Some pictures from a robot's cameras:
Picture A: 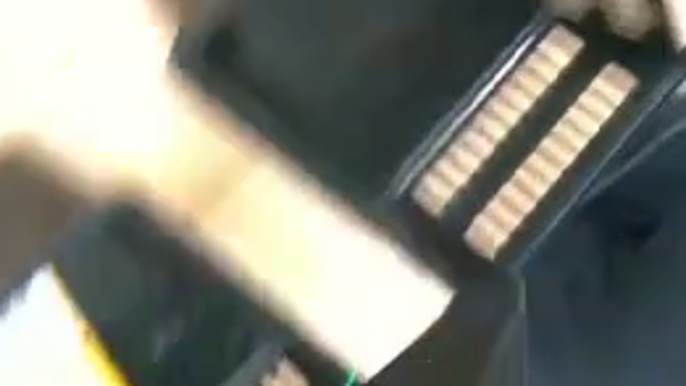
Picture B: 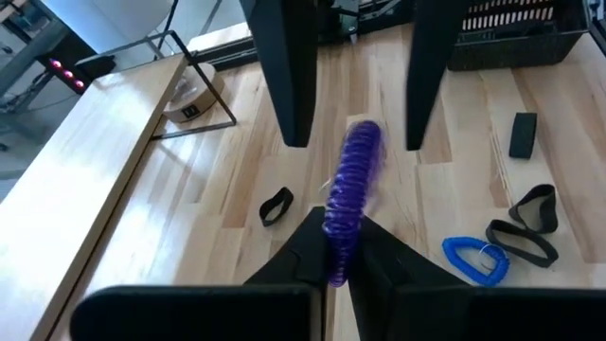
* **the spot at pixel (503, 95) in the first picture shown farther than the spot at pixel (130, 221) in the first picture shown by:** 83 millimeters
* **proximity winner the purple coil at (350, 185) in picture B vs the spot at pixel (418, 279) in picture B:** The spot at pixel (418, 279) in picture B
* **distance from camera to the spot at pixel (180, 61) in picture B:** 440 millimeters
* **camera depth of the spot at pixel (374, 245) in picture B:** 76 millimeters
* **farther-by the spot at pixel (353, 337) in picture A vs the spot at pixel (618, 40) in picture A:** 59 millimeters
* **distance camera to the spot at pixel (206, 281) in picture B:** 388 millimeters
